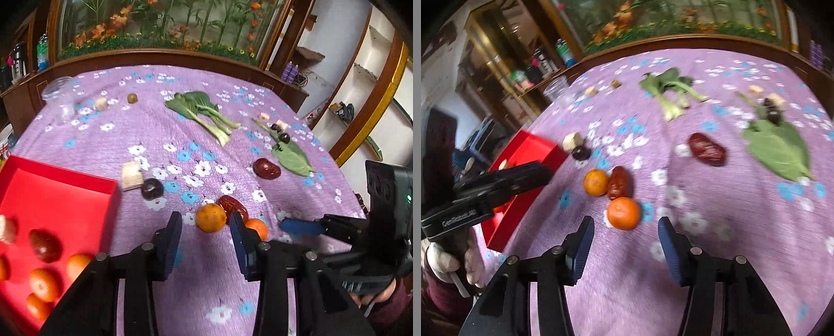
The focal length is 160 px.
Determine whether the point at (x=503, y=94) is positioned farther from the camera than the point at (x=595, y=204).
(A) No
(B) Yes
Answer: B
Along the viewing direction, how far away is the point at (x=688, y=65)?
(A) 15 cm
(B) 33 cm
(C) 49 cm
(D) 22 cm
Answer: B
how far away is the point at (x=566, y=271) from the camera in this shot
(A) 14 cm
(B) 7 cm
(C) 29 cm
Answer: B
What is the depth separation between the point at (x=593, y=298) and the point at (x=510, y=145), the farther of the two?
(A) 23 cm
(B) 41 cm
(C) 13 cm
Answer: A
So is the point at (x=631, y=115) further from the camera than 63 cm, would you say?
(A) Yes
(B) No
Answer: B
